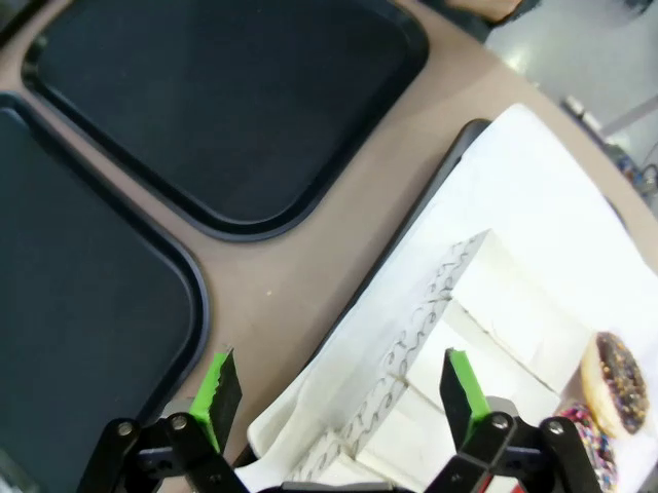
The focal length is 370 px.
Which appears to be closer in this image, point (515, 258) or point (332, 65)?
point (515, 258)

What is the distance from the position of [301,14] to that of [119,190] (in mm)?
212

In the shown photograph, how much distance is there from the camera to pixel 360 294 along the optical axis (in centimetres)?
23.7

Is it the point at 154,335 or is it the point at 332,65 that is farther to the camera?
the point at 332,65

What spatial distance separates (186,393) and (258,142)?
18.4 centimetres

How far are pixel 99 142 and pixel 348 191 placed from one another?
0.200 m

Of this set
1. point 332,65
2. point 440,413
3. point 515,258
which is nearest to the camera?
point 440,413

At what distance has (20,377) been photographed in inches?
8.29

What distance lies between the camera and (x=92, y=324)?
22.6 cm

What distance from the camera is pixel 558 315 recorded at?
0.738ft

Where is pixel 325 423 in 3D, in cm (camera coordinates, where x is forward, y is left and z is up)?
(20.6, 0.3, -10.1)

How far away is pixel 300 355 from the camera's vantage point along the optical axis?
0.243 m

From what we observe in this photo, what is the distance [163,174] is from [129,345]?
125 mm

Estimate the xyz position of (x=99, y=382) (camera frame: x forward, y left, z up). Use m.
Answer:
(0.221, 0.166, -0.093)

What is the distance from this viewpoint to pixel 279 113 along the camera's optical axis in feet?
0.861

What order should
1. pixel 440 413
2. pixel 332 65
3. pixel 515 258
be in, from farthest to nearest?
pixel 332 65
pixel 515 258
pixel 440 413

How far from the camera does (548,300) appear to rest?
0.226m

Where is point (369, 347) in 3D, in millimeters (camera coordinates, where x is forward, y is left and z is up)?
(230, -25, -59)

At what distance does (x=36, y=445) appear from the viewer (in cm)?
20.4

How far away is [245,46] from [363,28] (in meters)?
0.103

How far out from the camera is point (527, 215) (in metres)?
0.259

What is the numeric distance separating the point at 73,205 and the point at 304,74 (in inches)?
8.17

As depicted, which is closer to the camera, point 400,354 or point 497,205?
point 400,354
